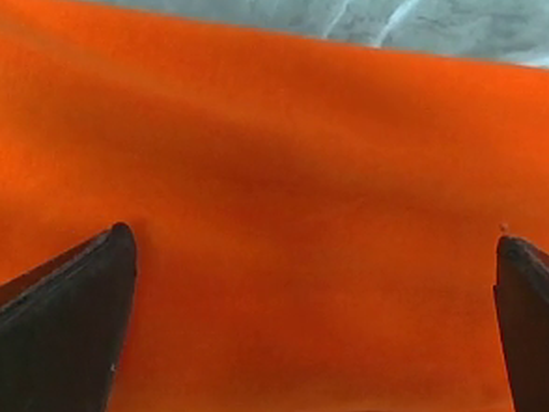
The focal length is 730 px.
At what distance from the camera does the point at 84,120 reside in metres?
0.15

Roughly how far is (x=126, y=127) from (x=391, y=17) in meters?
0.06

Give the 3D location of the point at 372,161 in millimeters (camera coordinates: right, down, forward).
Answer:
(23, -10, 168)

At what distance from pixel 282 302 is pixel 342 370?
0.078 feet

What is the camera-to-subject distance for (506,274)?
0.14 metres

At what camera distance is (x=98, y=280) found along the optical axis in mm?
134

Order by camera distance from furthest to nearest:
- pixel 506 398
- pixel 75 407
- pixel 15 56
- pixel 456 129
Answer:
pixel 506 398
pixel 456 129
pixel 15 56
pixel 75 407

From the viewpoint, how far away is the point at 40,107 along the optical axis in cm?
14.9

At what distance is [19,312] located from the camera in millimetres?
104

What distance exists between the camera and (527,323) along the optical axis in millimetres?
122

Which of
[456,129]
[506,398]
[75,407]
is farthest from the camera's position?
[506,398]

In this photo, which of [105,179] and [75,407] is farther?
[105,179]

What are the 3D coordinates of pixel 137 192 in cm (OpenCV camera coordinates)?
(-2.9, -0.3, 16.1)

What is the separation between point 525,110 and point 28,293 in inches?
4.73

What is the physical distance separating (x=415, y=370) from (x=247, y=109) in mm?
80

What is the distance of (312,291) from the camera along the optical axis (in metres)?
0.17

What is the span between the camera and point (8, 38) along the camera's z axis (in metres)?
0.14

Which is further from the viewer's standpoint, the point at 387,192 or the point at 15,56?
the point at 387,192

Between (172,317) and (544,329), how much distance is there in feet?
0.28

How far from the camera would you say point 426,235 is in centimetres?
17.8

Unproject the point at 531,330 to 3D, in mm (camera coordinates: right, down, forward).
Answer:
(43, 21, 119)

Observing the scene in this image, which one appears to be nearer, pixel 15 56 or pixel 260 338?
pixel 15 56
